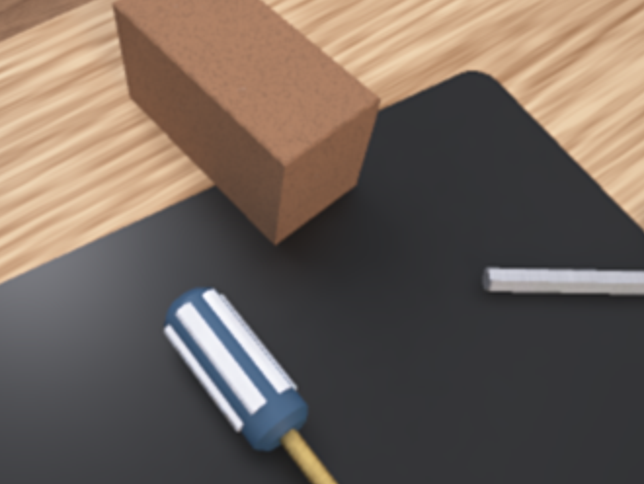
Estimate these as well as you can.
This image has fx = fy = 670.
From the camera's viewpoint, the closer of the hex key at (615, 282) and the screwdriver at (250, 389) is the screwdriver.
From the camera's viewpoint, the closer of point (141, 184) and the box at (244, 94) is the box at (244, 94).
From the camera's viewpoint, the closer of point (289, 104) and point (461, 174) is point (289, 104).
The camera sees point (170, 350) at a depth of 23 cm.
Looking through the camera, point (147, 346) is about 23 cm away.
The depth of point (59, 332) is 23 cm.
